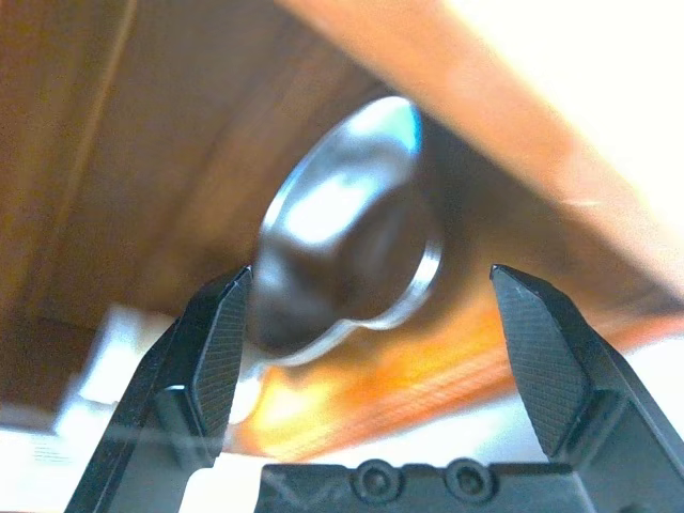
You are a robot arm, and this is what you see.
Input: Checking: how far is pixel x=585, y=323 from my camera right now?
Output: 0.082 m
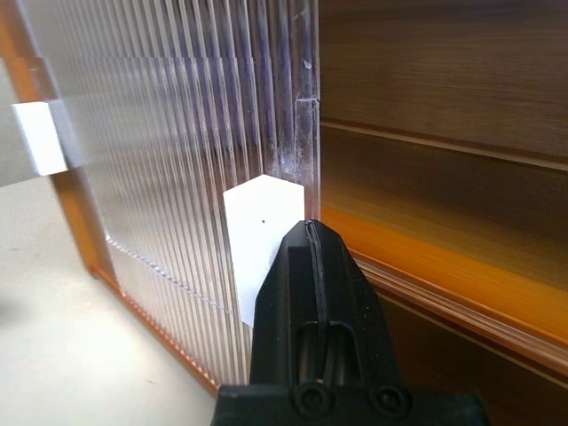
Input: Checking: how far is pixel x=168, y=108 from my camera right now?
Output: 0.149 m
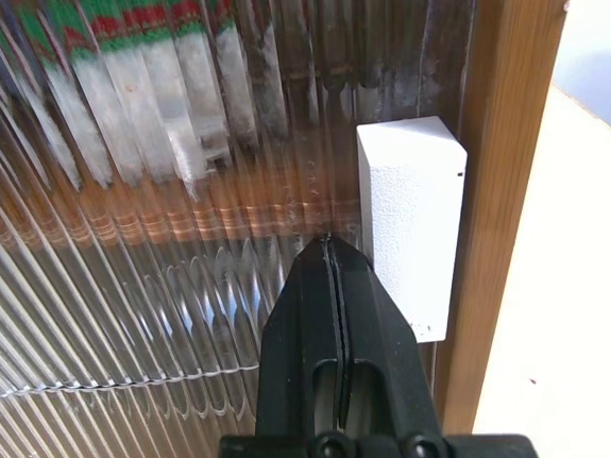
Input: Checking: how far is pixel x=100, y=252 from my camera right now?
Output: 0.111 m
